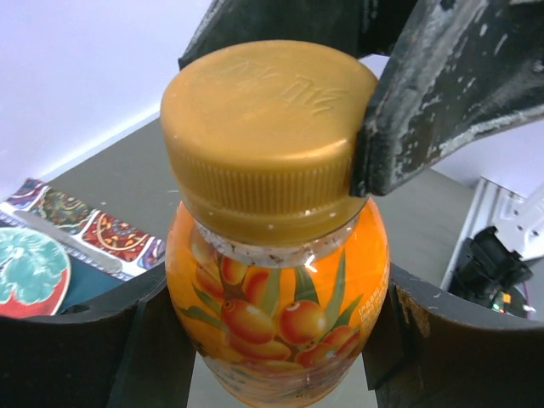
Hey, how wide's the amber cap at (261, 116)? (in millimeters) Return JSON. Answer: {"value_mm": 31}
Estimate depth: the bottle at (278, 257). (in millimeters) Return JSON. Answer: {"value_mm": 70}
